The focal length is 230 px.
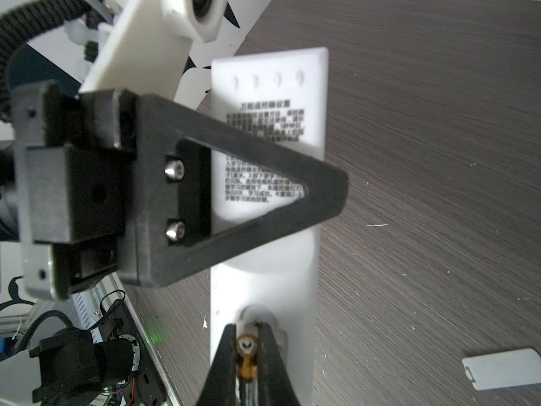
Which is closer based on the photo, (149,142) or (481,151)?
(149,142)

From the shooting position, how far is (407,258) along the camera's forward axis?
294mm

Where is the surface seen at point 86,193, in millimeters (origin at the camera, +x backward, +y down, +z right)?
(-64, -3, -57)

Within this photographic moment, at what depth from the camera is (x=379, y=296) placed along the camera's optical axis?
0.29 metres

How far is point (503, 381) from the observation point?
0.24 metres

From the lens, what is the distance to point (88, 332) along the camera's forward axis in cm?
30.9

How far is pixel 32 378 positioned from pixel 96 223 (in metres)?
0.35

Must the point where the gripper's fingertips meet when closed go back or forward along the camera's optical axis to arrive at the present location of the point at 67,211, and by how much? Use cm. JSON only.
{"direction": "back", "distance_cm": 3.3}

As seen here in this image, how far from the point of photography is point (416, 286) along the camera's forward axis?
0.28m

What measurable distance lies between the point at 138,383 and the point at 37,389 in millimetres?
143

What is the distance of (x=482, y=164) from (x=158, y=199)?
1.194 feet

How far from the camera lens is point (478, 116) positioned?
313mm

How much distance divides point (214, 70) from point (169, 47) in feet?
0.12

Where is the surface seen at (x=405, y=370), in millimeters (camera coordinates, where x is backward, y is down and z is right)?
(-264, 172, 147)

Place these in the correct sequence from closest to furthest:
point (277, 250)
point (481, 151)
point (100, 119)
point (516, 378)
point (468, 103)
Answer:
point (100, 119), point (277, 250), point (516, 378), point (481, 151), point (468, 103)

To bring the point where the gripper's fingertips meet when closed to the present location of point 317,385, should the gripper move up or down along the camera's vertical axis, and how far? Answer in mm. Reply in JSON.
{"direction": "down", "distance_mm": 159}

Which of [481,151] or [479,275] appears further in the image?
[481,151]

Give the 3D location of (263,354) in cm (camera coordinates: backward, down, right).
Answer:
(-7.4, 4.6, -0.3)

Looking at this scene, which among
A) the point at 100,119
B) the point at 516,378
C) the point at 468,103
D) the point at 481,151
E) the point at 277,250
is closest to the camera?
the point at 100,119

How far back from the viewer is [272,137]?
0.09 meters

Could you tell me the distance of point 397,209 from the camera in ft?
1.03

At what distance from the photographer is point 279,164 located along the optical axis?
0.08m

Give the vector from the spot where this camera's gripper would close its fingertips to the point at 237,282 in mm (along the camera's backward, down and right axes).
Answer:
(-3, -19, -4)

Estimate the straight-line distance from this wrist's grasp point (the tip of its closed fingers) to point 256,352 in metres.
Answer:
0.01

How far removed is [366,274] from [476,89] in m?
0.26

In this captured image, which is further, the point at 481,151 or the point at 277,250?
the point at 481,151

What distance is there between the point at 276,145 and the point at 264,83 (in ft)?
0.09
